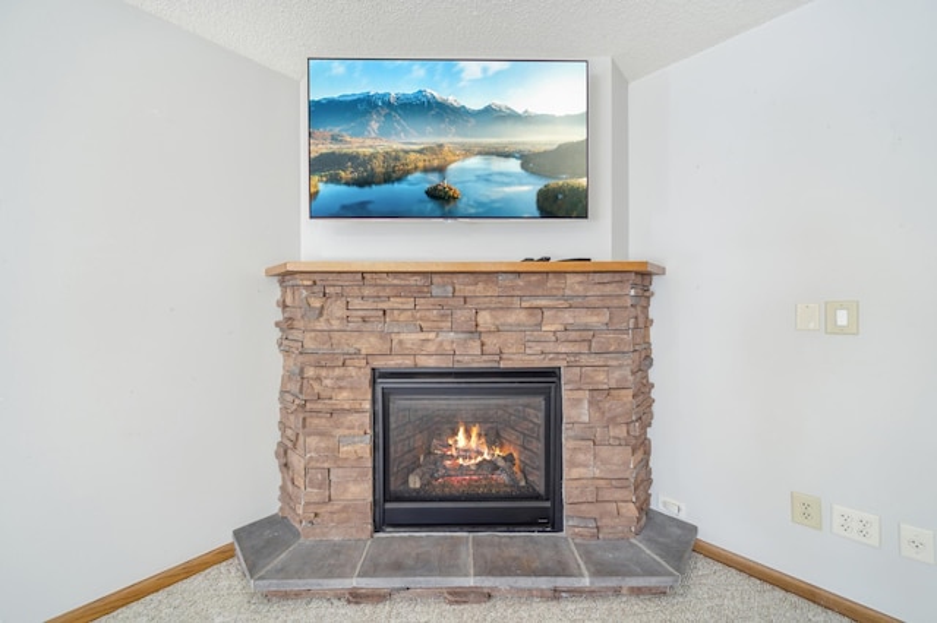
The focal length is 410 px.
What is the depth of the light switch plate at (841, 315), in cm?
153.6
